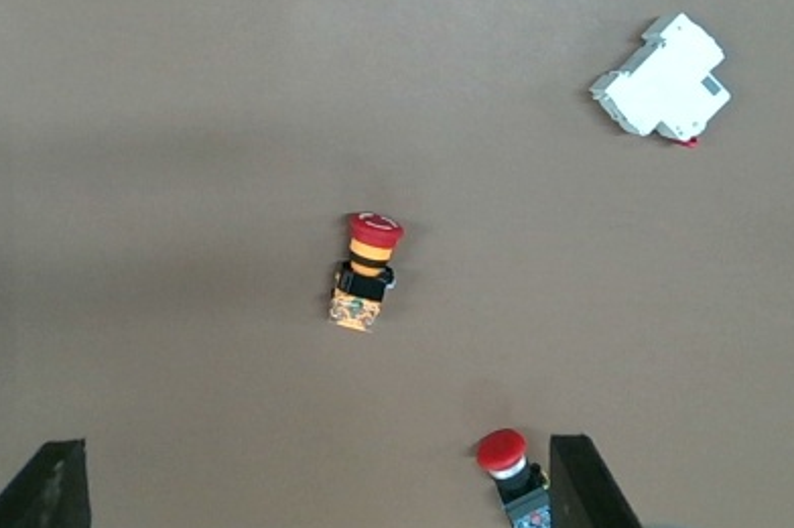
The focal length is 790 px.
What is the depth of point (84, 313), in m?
0.566
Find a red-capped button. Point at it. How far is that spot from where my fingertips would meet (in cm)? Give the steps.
Where the fingertips would meet: pixel (318, 451), depth ~ 16.4 cm
Red-capped button: pixel (372, 228), depth ~ 53.3 cm
Ahead = object depth - fingertip depth = 53.3 - 16.4 = 36.9 cm
Right of the fingertips ~ 1.3 cm
Down from the fingertips ~ -1.7 cm
Total distance = sqrt(ahead**2 + right**2 + down**2) = sqrt(36.9**2 + 1.3**2 + (-1.7)**2) = 37.0 cm
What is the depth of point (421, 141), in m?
0.558
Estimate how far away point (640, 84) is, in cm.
52.5
